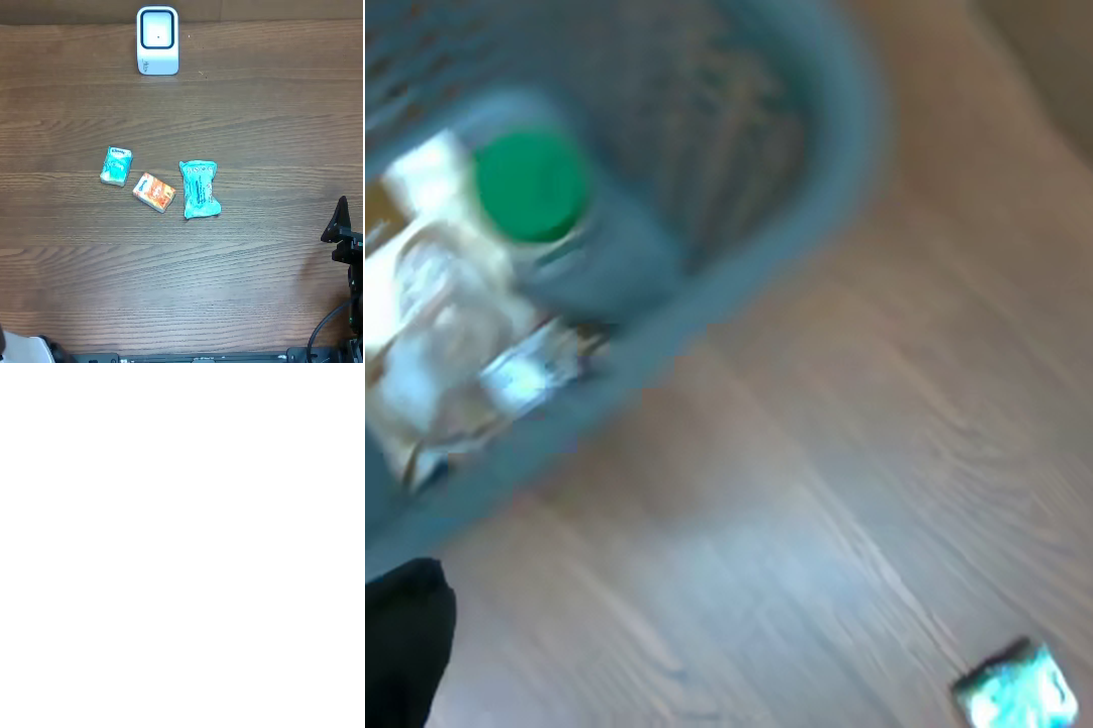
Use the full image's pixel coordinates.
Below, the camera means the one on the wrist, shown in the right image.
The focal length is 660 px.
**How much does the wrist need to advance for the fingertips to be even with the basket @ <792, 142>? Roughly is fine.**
22 centimetres

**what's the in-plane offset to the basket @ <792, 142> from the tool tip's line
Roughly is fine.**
1 centimetre to the right, 4 centimetres up

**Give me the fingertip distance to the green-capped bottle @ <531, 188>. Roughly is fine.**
35 centimetres

